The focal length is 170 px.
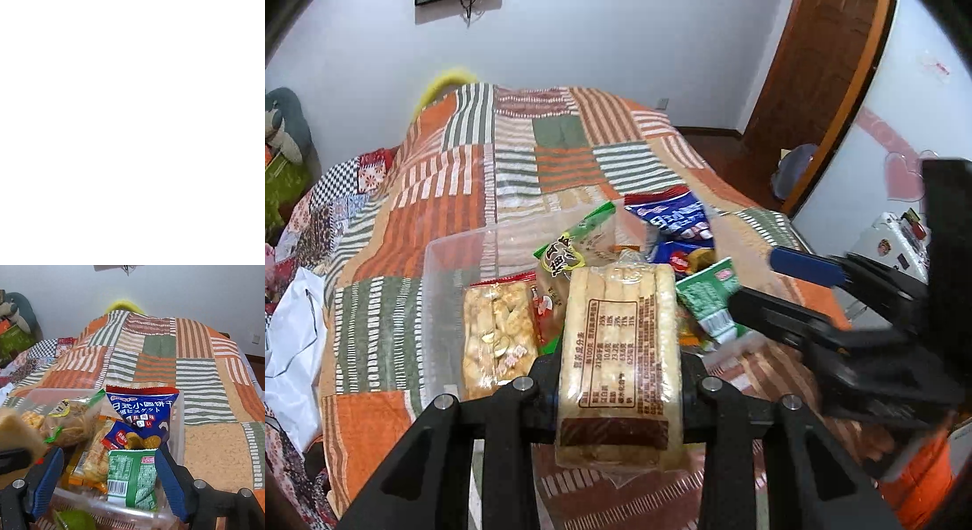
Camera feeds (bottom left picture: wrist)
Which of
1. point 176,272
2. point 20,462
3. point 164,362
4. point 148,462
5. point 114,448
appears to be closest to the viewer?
point 20,462

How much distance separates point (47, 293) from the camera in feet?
4.119

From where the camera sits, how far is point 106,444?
188mm

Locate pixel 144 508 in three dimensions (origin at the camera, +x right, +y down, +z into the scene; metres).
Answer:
(0.015, 0.103, 0.136)

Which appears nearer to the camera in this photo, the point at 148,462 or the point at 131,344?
the point at 148,462

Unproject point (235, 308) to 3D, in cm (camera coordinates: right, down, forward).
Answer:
(92.0, -77.6, 113.9)

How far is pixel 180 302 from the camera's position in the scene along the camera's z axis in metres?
1.234

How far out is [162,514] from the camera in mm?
104

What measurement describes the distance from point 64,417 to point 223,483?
0.688 feet

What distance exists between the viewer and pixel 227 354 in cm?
46.7

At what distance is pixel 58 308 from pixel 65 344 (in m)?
0.749

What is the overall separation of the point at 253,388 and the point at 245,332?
4.300ft

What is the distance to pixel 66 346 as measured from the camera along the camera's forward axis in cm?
93.2

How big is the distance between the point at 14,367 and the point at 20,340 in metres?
0.612

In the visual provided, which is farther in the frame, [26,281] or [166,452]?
[26,281]

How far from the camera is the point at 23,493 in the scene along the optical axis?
60mm

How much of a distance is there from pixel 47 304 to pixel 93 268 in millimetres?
587

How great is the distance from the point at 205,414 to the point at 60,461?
27.0 cm

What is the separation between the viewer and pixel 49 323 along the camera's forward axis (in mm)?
1485

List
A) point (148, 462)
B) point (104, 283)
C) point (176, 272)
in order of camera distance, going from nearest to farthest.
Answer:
1. point (148, 462)
2. point (176, 272)
3. point (104, 283)

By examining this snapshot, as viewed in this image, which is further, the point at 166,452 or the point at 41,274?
the point at 41,274

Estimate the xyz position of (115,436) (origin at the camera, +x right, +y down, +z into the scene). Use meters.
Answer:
(-0.019, 0.043, 0.184)

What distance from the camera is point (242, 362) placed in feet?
1.461
